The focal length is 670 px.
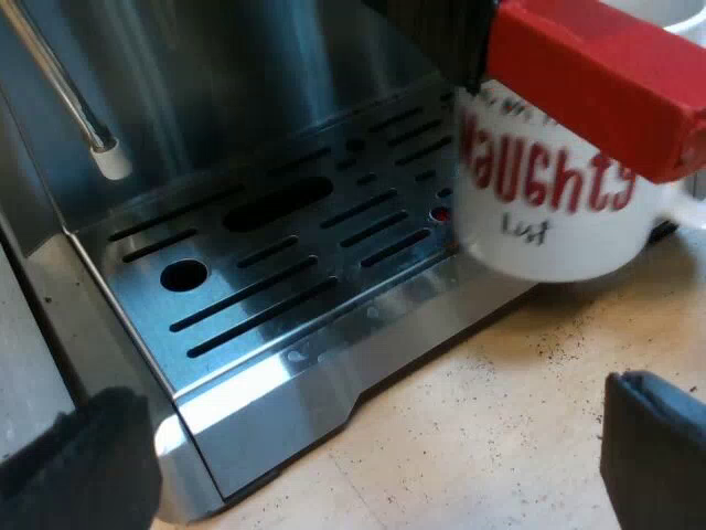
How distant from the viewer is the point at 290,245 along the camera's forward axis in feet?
0.939

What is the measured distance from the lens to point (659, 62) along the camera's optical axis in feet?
0.378

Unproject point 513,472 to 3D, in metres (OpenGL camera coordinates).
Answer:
(0.061, -0.076, -0.269)

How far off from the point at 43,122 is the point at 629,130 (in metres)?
0.232

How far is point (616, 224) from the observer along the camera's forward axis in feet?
0.808

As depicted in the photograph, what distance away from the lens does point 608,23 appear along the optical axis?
0.124m

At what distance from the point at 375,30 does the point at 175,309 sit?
0.582 feet

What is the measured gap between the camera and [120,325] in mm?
258

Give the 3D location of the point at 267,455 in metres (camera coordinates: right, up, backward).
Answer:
(-0.036, -0.066, -0.253)

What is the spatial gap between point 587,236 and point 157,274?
0.170 metres

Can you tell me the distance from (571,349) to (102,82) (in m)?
0.234

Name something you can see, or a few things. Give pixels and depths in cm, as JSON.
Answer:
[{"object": "bench", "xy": [495, 420], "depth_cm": 28.6}, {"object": "mug", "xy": [546, 215], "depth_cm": 24.2}, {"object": "drip tray", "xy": [276, 275], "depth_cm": 27.3}]

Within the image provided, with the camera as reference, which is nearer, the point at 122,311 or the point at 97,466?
the point at 97,466

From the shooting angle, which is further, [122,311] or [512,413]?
[512,413]

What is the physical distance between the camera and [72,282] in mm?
276

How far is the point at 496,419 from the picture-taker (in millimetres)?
286

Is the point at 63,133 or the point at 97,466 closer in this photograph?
the point at 97,466

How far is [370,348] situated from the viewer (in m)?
0.259
